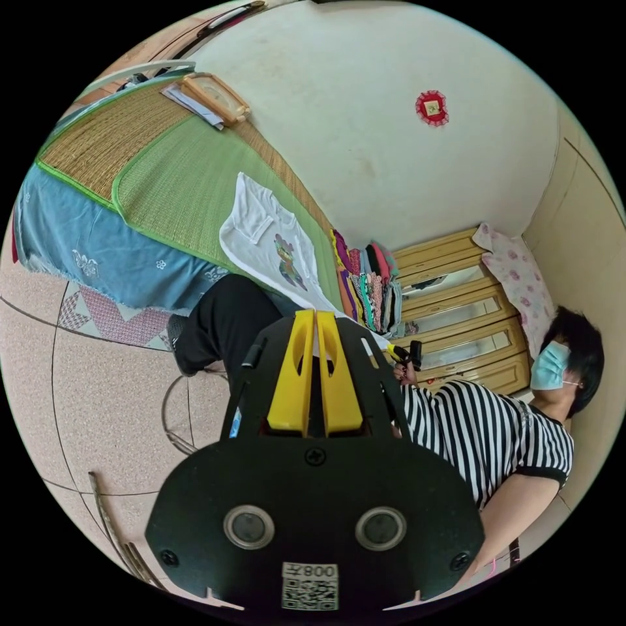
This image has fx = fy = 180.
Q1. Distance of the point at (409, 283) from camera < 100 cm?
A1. No.

